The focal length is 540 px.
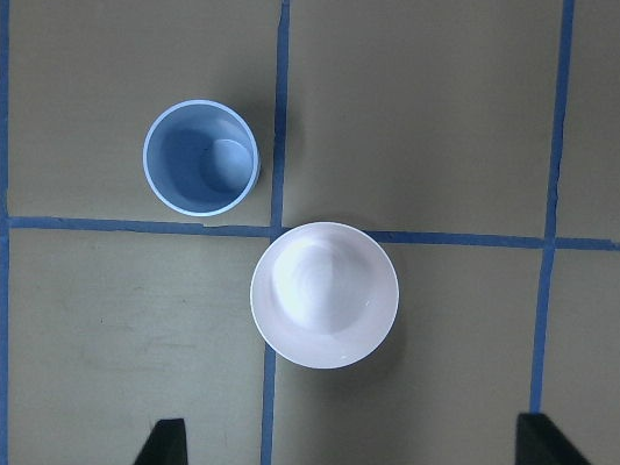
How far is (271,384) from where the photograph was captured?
1.582ft

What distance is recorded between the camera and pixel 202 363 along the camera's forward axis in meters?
0.480

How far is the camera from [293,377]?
48.2 centimetres

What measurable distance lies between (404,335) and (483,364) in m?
0.075

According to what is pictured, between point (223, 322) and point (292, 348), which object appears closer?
point (292, 348)

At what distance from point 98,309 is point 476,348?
0.337 metres

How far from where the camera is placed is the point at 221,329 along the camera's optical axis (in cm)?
47.9

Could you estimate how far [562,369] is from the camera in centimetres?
48.3

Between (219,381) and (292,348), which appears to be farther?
(219,381)

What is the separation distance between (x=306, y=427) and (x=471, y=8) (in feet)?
1.289

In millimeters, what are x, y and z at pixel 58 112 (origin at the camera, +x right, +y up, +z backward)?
(-217, 104, -465)

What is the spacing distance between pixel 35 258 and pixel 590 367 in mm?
502

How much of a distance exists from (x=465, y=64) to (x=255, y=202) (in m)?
0.217

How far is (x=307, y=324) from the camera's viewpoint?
1.560ft

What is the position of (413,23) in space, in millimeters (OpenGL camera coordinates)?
(88, 178, -461)

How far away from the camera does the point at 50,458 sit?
1.592 feet

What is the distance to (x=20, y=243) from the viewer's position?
1.548 ft

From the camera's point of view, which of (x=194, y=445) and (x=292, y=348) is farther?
(x=194, y=445)

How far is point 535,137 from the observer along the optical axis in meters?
0.469

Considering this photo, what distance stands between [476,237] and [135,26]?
346 mm

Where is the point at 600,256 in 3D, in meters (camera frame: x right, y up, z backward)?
(0.256, -0.021, -0.476)
